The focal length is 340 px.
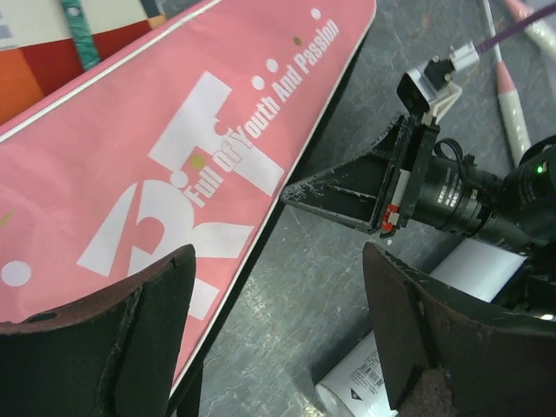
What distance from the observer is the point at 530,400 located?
54 millimetres

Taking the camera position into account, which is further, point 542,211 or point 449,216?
point 449,216

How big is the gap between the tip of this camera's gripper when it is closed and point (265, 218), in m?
0.149

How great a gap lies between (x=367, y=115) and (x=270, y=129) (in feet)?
0.467

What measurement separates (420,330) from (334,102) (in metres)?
0.311

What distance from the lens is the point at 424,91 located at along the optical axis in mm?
291

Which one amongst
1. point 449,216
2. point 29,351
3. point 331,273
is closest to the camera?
point 29,351

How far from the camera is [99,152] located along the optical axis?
0.772ft

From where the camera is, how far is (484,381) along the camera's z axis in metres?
0.061

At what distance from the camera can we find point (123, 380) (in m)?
0.084

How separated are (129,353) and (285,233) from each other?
24.5 centimetres

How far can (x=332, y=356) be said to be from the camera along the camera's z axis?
34.6 cm

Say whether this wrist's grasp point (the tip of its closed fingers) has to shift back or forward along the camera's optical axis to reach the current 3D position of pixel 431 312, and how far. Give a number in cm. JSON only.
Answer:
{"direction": "back", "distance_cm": 6.7}

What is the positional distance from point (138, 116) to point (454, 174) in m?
0.243

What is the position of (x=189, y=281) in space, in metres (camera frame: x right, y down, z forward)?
(-0.039, 0.029, 0.141)

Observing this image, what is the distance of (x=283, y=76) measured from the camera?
0.305 m

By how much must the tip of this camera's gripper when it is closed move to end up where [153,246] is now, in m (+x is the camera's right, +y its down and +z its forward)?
(-0.094, 0.009, 0.103)

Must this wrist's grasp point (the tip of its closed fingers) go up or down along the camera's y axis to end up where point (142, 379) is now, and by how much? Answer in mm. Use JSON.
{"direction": "down", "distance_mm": 29}

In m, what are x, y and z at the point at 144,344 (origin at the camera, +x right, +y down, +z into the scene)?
(-0.039, 0.038, 0.096)

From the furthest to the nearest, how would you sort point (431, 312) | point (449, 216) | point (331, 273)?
point (331, 273) > point (449, 216) > point (431, 312)

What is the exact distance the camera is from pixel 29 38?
0.237 meters

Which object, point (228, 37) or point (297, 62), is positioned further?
point (297, 62)

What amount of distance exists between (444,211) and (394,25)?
26.9 cm

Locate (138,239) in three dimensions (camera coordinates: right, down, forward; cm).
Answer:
(-10.5, 2.2, 24.7)

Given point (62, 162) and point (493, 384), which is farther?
point (62, 162)

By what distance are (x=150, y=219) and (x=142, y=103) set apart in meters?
0.085

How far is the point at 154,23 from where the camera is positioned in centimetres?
26.9
